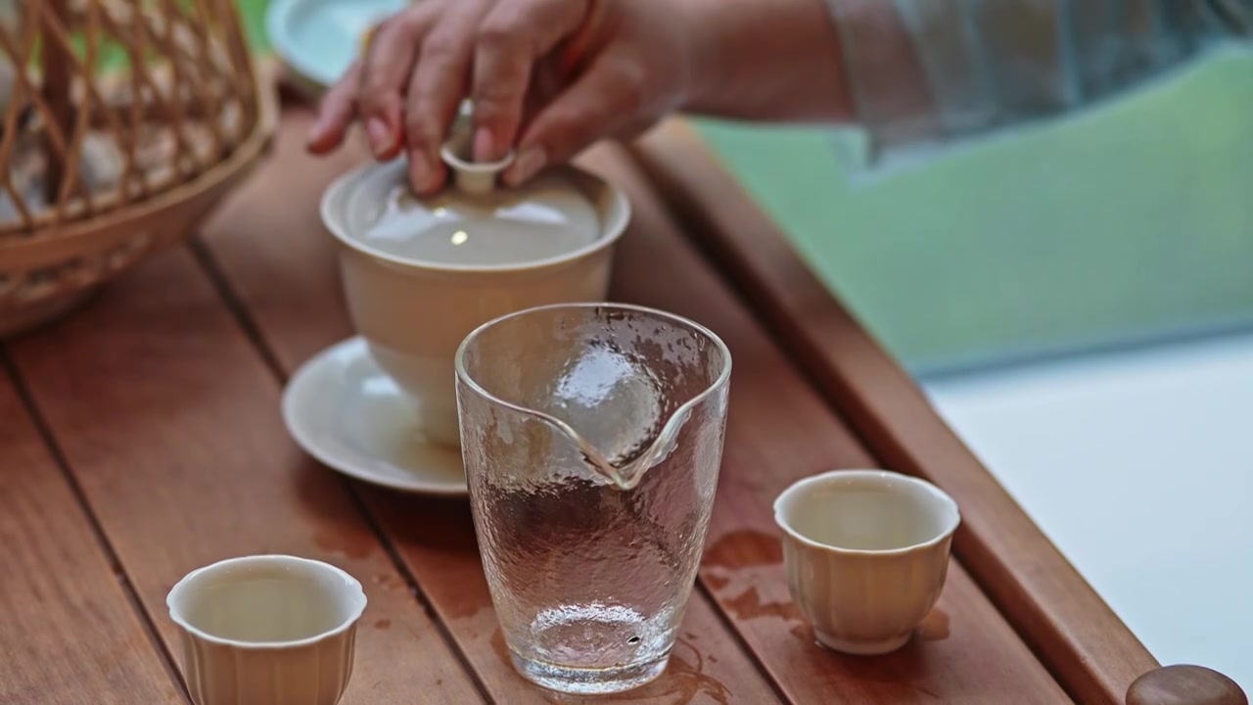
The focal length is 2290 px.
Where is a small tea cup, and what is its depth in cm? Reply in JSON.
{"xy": [864, 554], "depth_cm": 65.0}
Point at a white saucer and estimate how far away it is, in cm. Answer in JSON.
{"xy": [366, 424], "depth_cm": 77.6}
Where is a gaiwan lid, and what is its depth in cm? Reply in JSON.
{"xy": [471, 215], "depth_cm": 75.1}
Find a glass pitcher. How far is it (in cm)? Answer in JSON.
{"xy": [591, 481], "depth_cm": 62.0}
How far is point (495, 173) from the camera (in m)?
0.772
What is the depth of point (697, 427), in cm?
62.3
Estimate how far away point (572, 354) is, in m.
0.668
